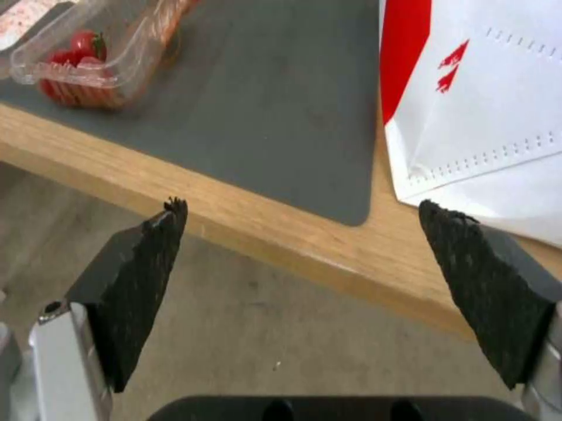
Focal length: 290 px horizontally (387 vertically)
Along the camera's viewing axis, the takeout bag near (486, 106) is 16.0 cm out.
The actual distance between the point at (140, 265) and the takeout bag near (486, 106) is close to 18.4 cm.
The range from the camera to the point at (135, 125) is 22.0 cm.
Out of the point at (270, 114) and the point at (374, 52), the one further from the camera is the point at (374, 52).
The estimated depth of the point at (184, 41) from the camera is 28.3 cm.
Seen from the camera, the point at (69, 258) lies at a depth of 93.8 cm.
From the lens, the point at (82, 369) is about 5.7 cm away.
distance from the point at (184, 41) to the point at (270, 114) is roughly 11.7 cm
